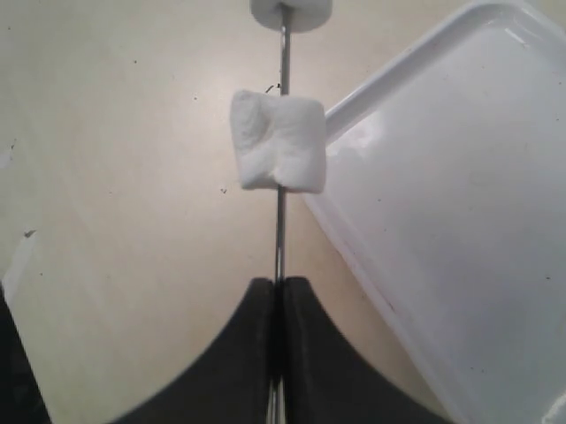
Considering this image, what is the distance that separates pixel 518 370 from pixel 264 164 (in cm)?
21.1

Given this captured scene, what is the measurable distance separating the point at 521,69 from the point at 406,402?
0.280 metres

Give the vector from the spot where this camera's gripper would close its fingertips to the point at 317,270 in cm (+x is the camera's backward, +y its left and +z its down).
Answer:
(-17.2, -2.5, 2.0)

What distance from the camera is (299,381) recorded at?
0.073 m

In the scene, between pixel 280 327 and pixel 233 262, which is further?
pixel 233 262

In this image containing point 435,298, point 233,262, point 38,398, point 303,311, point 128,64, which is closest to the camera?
point 303,311

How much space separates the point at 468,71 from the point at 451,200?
9.2 centimetres

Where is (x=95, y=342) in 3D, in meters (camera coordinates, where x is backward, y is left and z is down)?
(-0.337, 0.142, 0.114)

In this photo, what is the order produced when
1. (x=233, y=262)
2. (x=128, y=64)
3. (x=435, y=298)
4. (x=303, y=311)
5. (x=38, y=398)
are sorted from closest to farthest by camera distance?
1. (x=303, y=311)
2. (x=435, y=298)
3. (x=233, y=262)
4. (x=38, y=398)
5. (x=128, y=64)

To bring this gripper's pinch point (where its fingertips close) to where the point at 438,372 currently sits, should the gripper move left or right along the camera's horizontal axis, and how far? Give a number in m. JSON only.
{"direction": "right", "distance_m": 0.088}

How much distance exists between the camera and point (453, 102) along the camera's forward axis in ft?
0.961

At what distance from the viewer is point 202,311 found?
1.029 feet

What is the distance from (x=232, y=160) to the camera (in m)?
0.346

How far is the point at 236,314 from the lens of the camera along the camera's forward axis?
0.094 meters

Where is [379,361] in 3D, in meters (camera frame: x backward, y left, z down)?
(-0.261, -0.058, 0.100)

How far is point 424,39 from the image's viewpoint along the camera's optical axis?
0.305m

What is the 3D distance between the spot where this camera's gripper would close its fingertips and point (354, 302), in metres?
0.168

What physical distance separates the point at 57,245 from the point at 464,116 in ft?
1.125

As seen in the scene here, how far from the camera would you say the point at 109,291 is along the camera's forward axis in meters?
0.348

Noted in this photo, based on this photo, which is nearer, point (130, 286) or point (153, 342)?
point (153, 342)

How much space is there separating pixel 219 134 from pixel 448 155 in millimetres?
177

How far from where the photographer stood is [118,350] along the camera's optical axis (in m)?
0.328

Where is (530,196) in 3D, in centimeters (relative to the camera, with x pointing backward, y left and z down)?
(-25.8, -14.6, 0.2)

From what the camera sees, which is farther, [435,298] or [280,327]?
[435,298]

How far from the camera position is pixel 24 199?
41.6 centimetres

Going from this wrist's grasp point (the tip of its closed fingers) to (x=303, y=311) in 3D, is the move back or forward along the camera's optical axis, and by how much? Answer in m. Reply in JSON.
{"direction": "back", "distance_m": 0.024}

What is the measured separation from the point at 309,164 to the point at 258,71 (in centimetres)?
27.9
